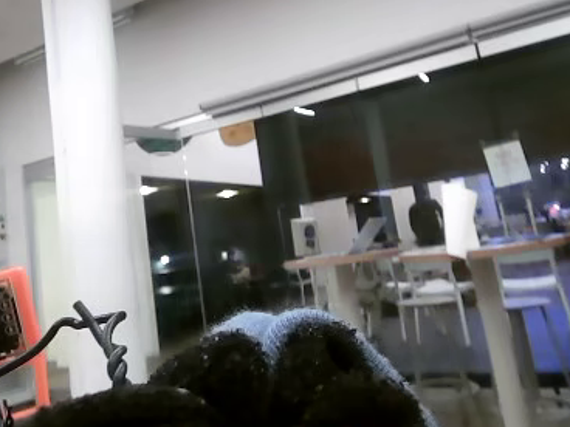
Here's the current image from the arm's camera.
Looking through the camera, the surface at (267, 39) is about 2.89 m away.
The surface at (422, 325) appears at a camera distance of 2.95 m.
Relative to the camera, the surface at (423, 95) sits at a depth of 2.94 m.
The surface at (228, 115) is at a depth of 3.09 m.
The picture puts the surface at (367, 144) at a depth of 3.04 m.
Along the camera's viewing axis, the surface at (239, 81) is 2.96 m out.
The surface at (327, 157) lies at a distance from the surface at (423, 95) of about 0.63 m.
